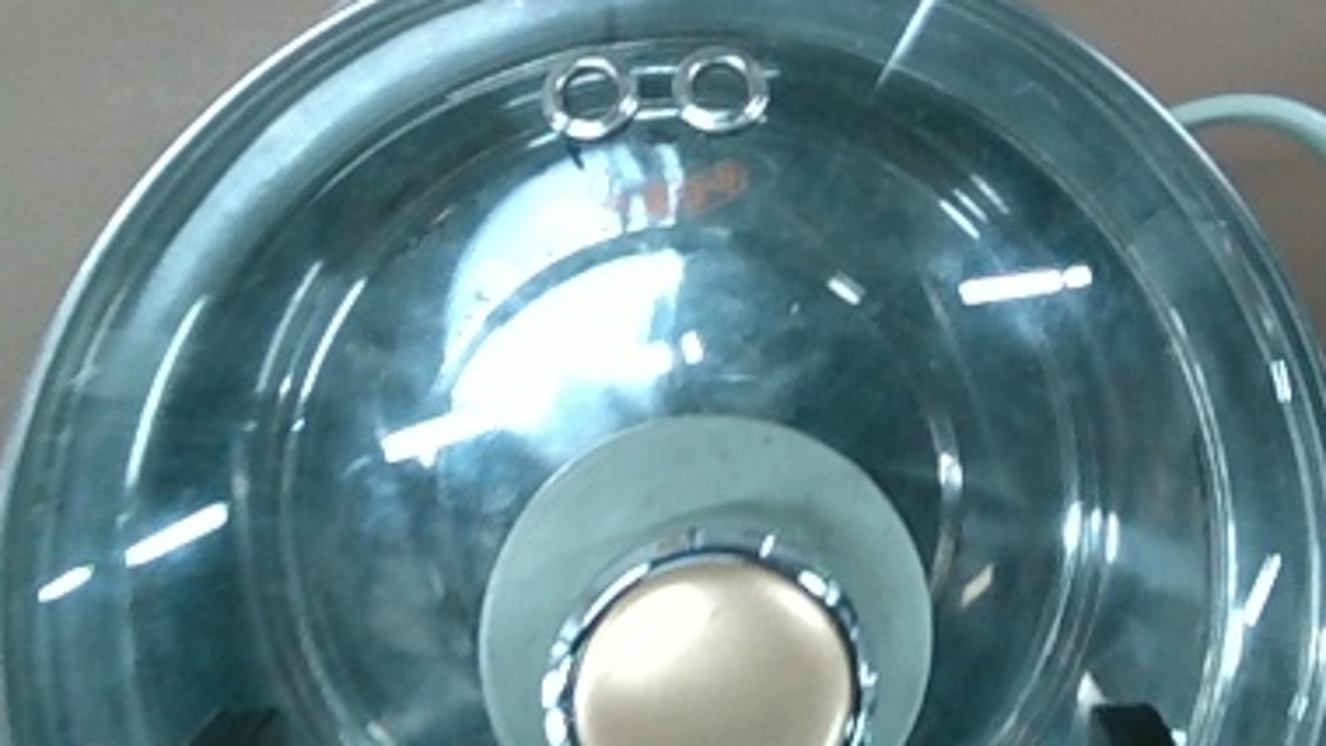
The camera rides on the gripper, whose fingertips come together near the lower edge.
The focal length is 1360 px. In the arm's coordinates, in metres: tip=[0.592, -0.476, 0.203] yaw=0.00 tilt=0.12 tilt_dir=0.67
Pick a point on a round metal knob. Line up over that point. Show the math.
Round metal knob: at (715, 698)
Going straight down, the gripper lands at: (688, 691)
Offset right in the image ≈ 0.003 m
Offset up in the image ≈ -0.001 m
Image right, in the arm's axes = (cos(yaw), sin(yaw)) = (cos(0.00), sin(0.00)) = (1.000, 0.000)
Image up, in the arm's axes = (-sin(yaw), cos(yaw)) = (0.000, 1.000)
Move = offset right · image right + offset up · image up = 0.003 · (1.000, 0.000) + (-0.001) · (0.000, 1.000) = (0.003, -0.001) m
Target = tip + move = (0.592, -0.476) + (0.003, -0.001) = (0.595, -0.477) m
Distance to move = √(0.003² + (-0.001)²) = 0.003 m
Lined up before the move (within 0.02 m)? 0.003 < 0.02, so yes
